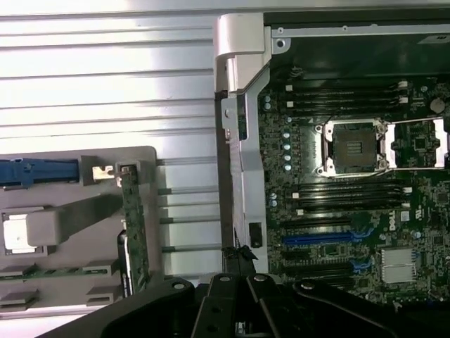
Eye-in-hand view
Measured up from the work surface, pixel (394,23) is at one hundred sixty-eight millimetres.
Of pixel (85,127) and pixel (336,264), pixel (336,264) is higher.
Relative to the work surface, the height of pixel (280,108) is twenty-four millimetres.
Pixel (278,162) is nineteen millimetres above the work surface.
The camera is three hundred seventy-eight millimetres above the work surface.
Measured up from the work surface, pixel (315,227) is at nineteen millimetres.
